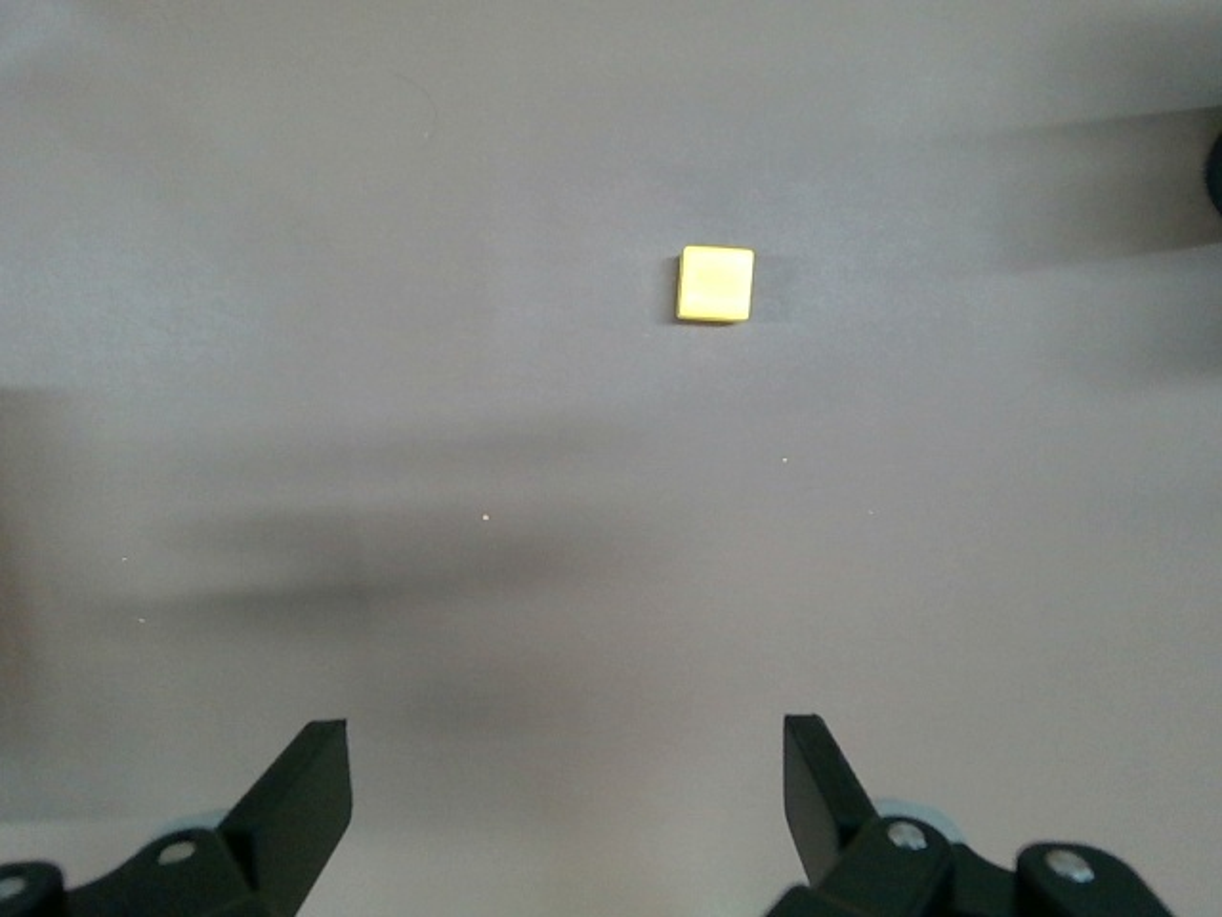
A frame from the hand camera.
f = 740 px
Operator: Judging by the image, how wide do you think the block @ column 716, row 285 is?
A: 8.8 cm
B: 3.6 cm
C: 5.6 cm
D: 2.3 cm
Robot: C
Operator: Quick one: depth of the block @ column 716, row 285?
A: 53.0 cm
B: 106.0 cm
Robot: A
